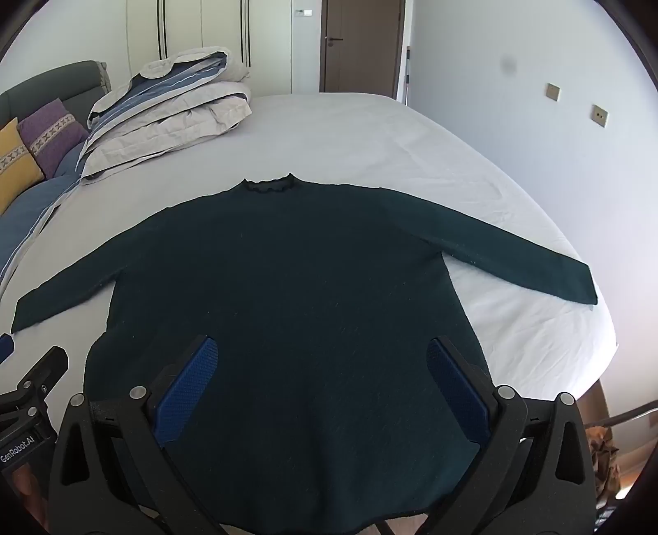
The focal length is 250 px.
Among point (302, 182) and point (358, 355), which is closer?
point (358, 355)

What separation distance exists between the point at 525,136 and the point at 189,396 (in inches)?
66.43

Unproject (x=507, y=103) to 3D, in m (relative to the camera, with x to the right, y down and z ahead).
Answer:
(1.119, -0.984, 1.021)

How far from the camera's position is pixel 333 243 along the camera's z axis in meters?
0.348

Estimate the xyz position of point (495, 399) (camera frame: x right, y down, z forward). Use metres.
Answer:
(0.056, 0.045, 0.061)

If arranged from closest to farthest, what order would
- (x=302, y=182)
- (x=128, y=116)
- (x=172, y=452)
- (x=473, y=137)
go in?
(x=172, y=452)
(x=302, y=182)
(x=128, y=116)
(x=473, y=137)

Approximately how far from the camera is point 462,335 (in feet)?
0.816

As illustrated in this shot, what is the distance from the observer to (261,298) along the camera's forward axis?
0.937ft

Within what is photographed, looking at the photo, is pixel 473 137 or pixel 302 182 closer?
pixel 302 182

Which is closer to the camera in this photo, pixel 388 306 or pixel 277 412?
pixel 277 412

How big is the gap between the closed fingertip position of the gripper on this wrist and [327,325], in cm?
13.6

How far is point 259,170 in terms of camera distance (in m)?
0.533

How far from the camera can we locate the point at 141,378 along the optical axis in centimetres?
19.9

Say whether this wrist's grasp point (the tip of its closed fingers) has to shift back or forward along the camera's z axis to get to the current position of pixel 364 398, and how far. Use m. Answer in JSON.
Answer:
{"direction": "forward", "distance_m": 0.079}

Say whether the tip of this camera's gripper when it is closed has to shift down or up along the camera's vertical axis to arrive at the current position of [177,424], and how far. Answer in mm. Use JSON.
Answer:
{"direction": "down", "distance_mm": 20}

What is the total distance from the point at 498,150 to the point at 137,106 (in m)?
1.886

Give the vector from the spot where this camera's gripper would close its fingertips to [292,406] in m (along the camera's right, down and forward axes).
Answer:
(-0.029, 0.090, 0.072)

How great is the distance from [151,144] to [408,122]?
92.0 centimetres

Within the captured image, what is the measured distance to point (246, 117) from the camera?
875 mm

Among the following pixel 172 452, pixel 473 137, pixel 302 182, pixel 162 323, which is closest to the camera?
pixel 172 452

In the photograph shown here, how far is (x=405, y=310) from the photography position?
0.904 ft

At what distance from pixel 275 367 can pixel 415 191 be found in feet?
1.389

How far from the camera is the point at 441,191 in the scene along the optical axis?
0.483 meters

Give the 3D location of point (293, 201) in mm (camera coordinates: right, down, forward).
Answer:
(-52, -109, 427)

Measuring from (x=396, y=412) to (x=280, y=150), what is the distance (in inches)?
24.70

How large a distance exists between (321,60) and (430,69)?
1130 mm

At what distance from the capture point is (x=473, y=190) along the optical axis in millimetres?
487
